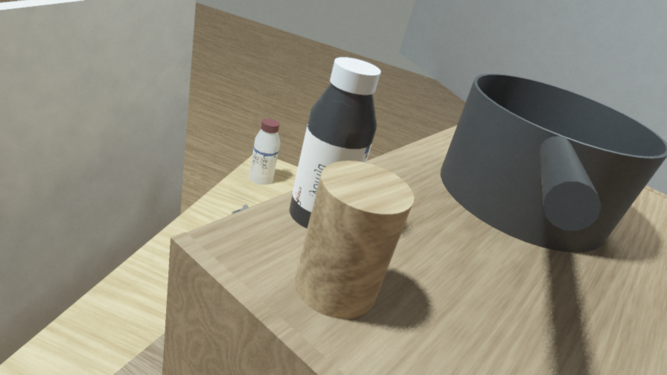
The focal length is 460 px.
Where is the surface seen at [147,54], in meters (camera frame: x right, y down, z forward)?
(-0.306, -0.219, 0.755)

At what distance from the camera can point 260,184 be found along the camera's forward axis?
0.82m

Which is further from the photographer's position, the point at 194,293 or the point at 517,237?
the point at 517,237

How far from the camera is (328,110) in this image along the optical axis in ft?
0.95

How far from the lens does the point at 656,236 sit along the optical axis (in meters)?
0.45

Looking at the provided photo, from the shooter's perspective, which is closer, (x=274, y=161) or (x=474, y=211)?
(x=474, y=211)

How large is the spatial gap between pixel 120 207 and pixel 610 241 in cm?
76.6

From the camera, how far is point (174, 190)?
1008 mm

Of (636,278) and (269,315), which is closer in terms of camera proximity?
(269,315)

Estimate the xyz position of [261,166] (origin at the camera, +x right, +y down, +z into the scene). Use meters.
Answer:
(-0.126, -0.037, 0.800)

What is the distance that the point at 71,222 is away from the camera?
0.72m

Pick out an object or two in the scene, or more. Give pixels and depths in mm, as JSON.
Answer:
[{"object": "cylinder", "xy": [351, 237], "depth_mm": 235}, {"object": "bottle", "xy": [265, 152], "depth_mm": 787}, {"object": "pot", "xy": [511, 169], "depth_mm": 368}]

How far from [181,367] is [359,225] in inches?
7.73

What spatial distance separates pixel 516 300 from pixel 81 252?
2.357 feet

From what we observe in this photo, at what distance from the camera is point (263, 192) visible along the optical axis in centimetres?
80.2

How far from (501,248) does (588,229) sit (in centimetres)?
7.6

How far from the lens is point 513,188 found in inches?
14.64

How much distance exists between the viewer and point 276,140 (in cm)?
78.7
